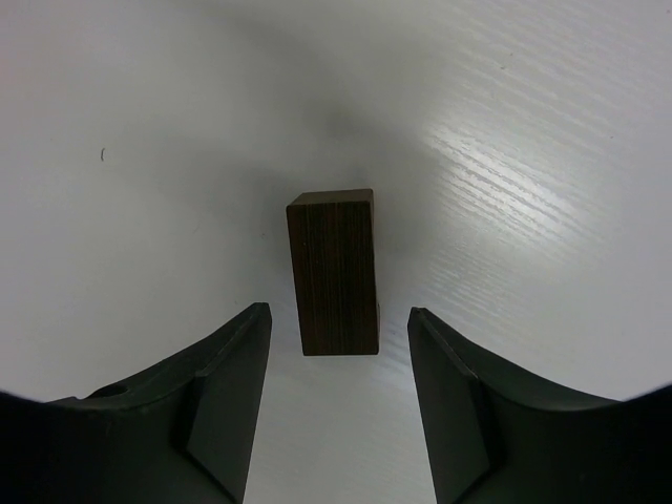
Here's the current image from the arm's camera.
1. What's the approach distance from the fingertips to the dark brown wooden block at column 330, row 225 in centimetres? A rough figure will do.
2 centimetres.
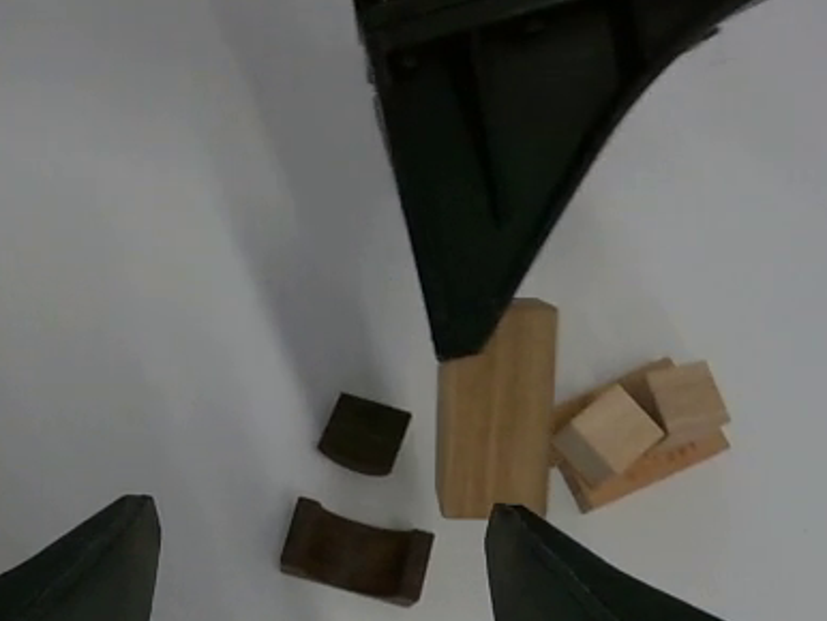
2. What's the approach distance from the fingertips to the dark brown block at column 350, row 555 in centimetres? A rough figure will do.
11 centimetres.
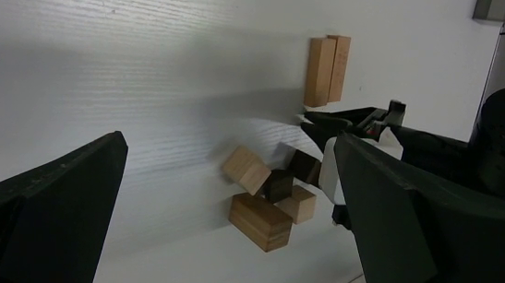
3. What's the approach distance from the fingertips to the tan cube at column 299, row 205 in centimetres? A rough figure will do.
8 centimetres.
